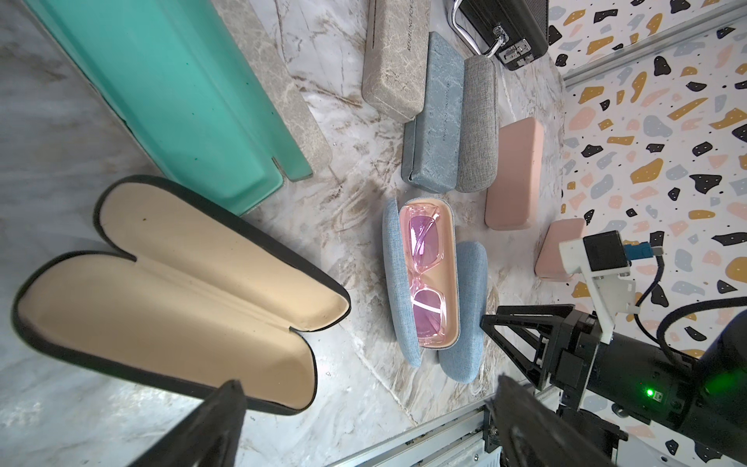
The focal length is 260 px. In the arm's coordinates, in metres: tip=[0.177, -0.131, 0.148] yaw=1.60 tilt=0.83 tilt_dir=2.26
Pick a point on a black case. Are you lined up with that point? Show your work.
Black case: pixel (181, 307)
Spot straight below the gripper: (253, 315)
Gap right in the picture ≈ -0.043 m
Gap up in the picture ≈ 0.011 m
Picture right, in the arm's axes = (cos(yaw), sin(yaw)) = (cos(1.60), sin(1.60)) = (-0.029, 1.000)
Picture up, in the arm's axes = (-sin(yaw), cos(yaw)) = (-1.000, -0.029)
Move = gap right × picture right + gap up × picture up = -0.043 × (-0.029, 1.000) + 0.011 × (-1.000, -0.029) = (-0.010, -0.043) m
Goal = tip + move = (0.177, -0.131) + (-0.010, -0.043) = (0.167, -0.174) m
Length of the move = √((-0.010)² + (-0.043)²) = 0.044 m
Lined up (within 0.02 m)? 0.044 ≥ 0.02, so no
